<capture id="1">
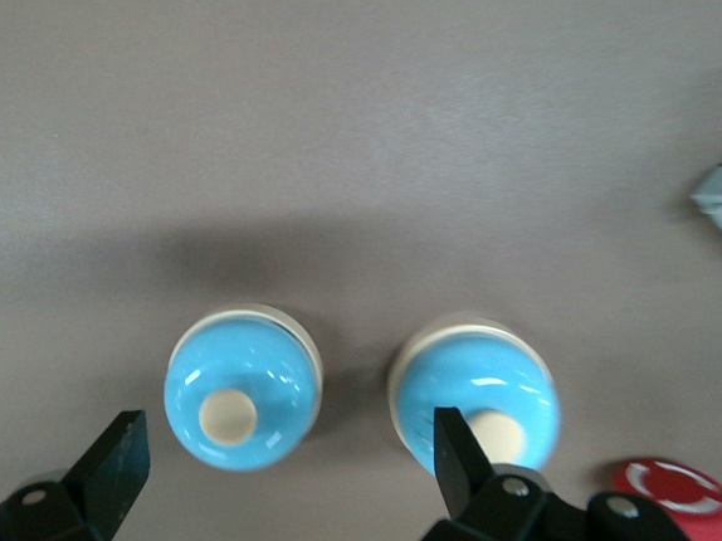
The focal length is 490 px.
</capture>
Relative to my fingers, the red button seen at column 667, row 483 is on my right.
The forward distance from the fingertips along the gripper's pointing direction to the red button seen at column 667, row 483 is 17 mm.
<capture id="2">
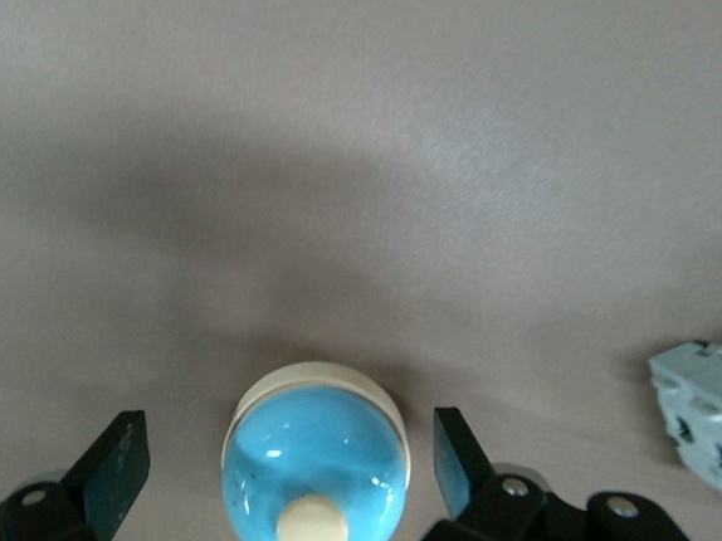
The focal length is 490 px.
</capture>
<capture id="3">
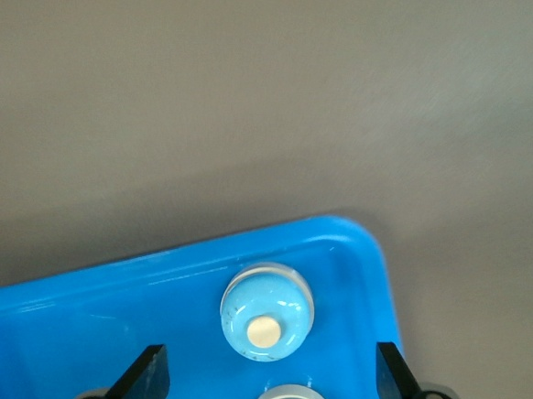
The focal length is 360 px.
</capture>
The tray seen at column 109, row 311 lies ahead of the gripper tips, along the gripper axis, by 90 mm.
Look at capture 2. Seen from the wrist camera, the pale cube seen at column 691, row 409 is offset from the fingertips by 124 mm to the right.
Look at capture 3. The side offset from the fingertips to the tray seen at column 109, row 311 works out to 122 mm to the left.
